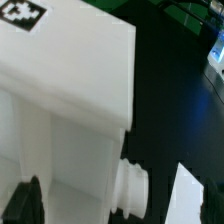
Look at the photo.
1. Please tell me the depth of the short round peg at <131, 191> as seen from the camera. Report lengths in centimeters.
12.1
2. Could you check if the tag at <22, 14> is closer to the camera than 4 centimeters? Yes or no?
no
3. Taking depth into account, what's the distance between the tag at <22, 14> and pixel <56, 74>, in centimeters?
3.7
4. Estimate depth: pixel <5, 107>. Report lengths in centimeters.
15.5
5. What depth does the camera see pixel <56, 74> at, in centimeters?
7.0
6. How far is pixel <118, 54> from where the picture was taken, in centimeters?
9.0
